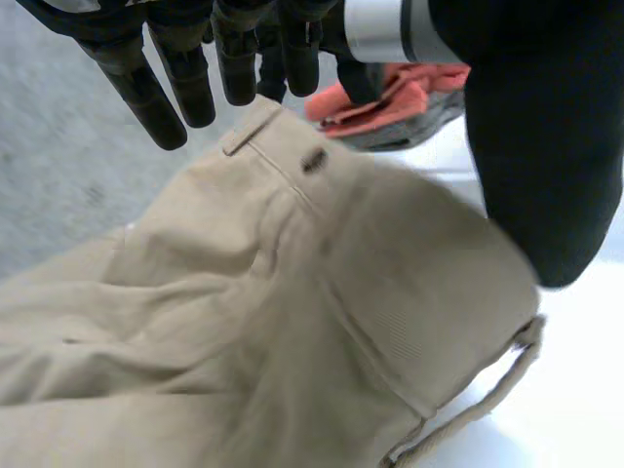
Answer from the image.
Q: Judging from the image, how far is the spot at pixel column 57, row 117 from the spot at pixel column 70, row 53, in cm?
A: 10.4 cm.
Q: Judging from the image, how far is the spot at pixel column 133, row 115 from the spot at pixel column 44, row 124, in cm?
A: 13.6 cm.
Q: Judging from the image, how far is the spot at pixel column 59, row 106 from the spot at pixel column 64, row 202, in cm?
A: 14.8 cm.
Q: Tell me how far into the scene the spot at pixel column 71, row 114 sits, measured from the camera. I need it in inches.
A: 23.6 in.
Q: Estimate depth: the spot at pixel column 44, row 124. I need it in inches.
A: 22.7 in.
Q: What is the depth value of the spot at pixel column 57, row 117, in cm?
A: 58.7 cm.
